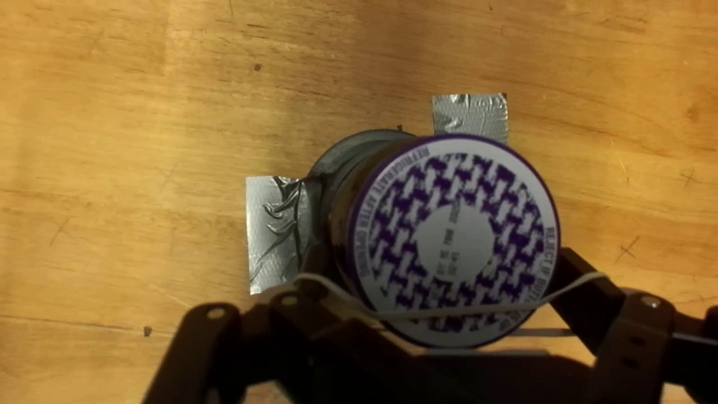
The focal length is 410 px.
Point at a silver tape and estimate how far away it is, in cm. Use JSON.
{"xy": [472, 114], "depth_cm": 25.2}
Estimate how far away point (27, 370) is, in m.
0.231
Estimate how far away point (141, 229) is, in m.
0.234
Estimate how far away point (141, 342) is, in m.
0.236
